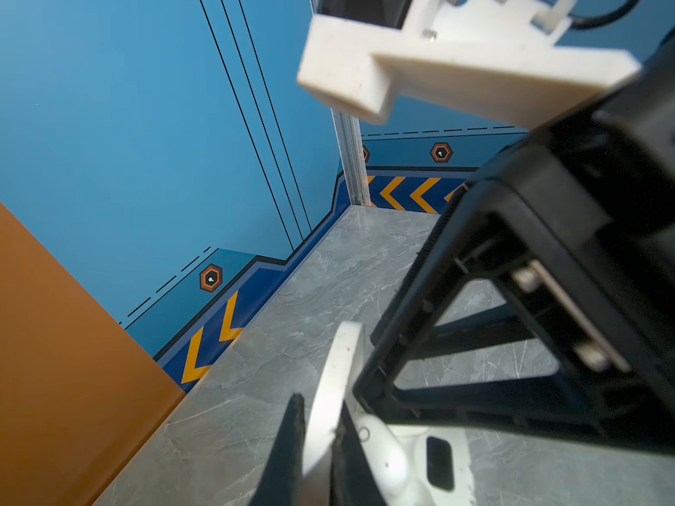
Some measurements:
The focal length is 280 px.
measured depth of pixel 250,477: 341 mm
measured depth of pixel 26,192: 269 mm
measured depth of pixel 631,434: 71 mm
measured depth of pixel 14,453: 294 mm
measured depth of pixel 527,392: 86 mm
